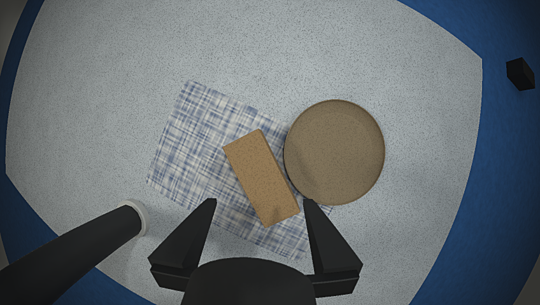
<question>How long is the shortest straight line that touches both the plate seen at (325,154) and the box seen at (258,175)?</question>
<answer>0.7 centimetres</answer>
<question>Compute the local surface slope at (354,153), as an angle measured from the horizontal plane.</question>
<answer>0 deg</answer>
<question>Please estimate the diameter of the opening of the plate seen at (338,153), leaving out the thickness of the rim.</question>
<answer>18.8 centimetres</answer>
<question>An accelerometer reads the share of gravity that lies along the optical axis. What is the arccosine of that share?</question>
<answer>4 deg</answer>
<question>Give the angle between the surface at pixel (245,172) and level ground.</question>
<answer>0 deg</answer>
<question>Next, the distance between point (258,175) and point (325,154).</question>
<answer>13.3 centimetres</answer>
